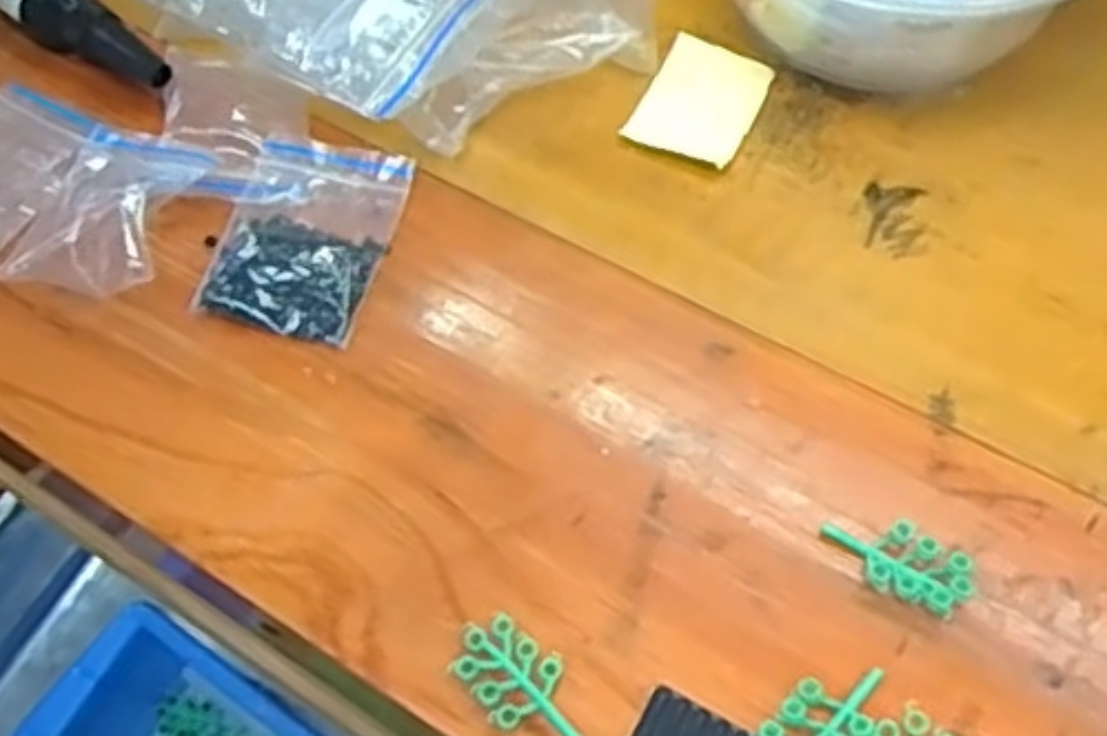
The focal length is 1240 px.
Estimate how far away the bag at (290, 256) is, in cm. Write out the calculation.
Edge pixels: (341, 147), (268, 332)
True span ≈ 6.0 cm
Apparent span = sqrt((341 - 268)^2 + (332 - 147)^2) = 199 px
Depth = focal length * true span / apparent span = 1240 * 6.0 / 199 = 37.4 cm
